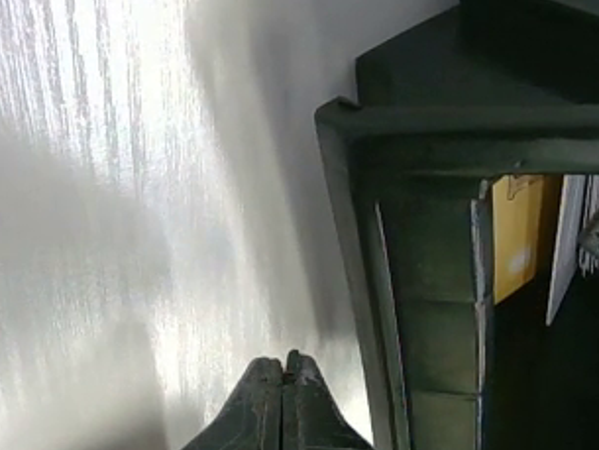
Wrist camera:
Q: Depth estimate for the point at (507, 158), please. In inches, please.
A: About 5 inches from the camera.
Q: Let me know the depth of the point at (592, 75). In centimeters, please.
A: I'd estimate 14 centimeters.
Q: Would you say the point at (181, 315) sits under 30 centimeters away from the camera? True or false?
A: true
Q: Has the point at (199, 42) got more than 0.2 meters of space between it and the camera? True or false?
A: false
